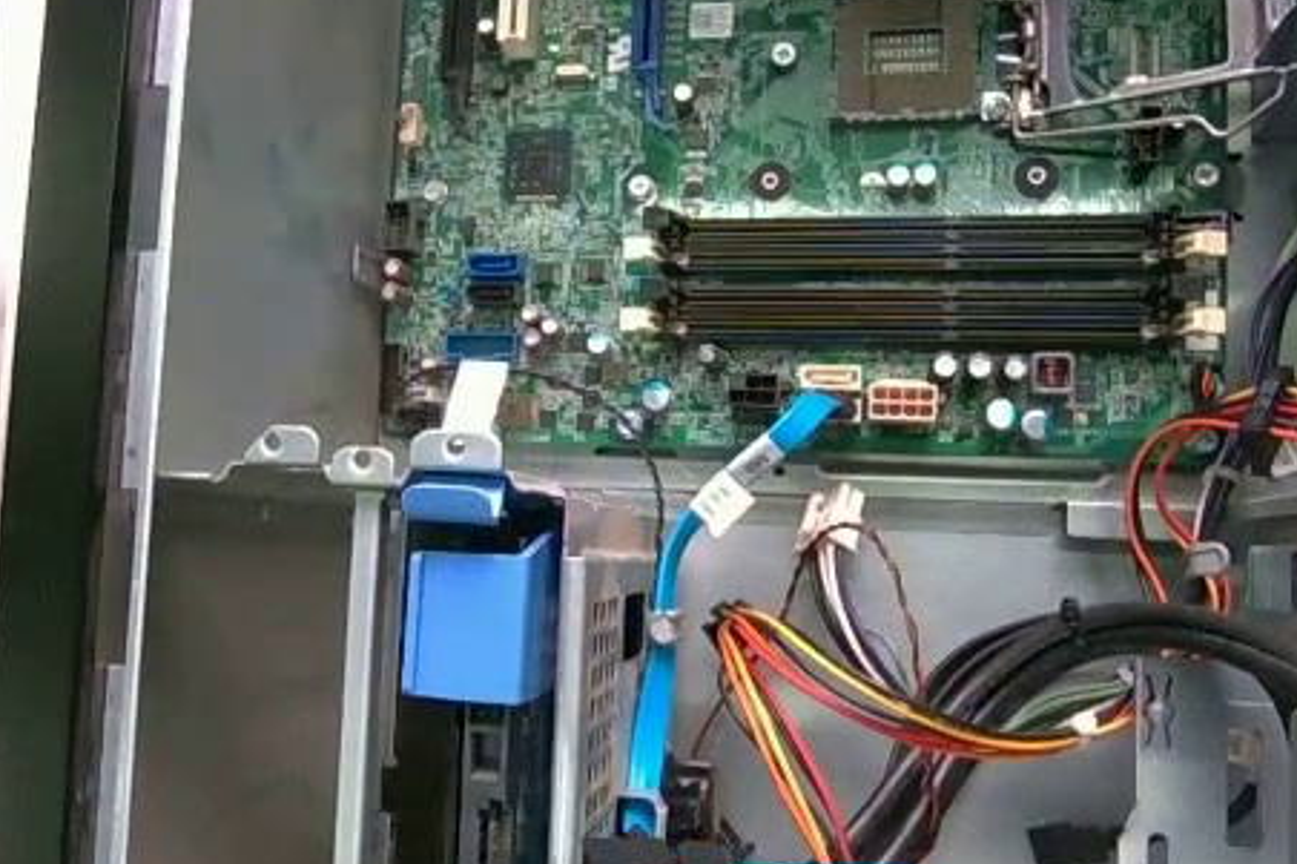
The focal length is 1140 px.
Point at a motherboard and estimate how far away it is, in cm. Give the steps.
Position in the image: (753, 24)
Endpoints: (404, 93), (1218, 110)
Apparent span = √((1218 − 404)² + (110 − 93)²) = 814 px
True span ≈ 24.1 cm
Depth = focal length × true span / apparent span = 1140 × 24.1 / 814 = 33.8 cm
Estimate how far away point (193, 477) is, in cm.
21.9
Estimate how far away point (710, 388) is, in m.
0.340
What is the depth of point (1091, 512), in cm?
31.7
